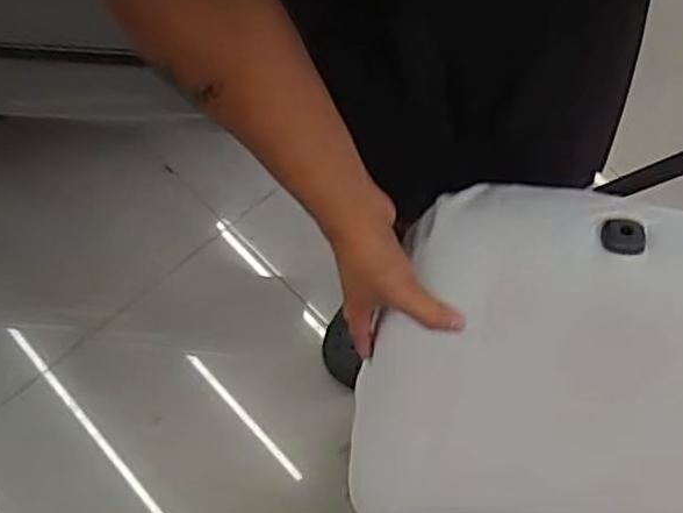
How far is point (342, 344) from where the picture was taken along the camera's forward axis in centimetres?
121.2

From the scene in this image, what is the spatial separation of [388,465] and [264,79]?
44.8 cm

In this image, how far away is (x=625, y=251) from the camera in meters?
0.533

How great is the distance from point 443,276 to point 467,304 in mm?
30

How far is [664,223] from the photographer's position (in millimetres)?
534

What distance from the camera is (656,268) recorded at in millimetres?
540

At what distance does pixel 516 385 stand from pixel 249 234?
3.097ft

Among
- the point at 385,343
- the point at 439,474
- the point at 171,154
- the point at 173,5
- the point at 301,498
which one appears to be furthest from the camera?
the point at 171,154

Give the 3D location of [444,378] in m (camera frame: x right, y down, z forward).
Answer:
(0.094, 0.110, 0.644)

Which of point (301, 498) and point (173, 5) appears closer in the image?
point (173, 5)

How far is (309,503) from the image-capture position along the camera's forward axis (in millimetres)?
1222

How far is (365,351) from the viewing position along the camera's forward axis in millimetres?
649

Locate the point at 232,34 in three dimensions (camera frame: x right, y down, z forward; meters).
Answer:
(-0.066, -0.138, 0.462)

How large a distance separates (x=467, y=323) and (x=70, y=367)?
1017 mm

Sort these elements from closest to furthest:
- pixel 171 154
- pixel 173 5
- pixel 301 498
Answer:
pixel 173 5
pixel 301 498
pixel 171 154

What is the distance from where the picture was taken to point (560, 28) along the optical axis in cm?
61.1

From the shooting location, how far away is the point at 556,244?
55.7 cm

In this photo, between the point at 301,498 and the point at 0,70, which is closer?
the point at 301,498

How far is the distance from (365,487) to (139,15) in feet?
1.803

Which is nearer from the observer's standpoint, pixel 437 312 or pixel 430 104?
pixel 437 312

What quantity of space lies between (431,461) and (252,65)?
0.441 metres

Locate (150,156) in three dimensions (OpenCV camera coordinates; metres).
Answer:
(-0.359, -0.189, 1.423)

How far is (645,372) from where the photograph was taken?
566 millimetres
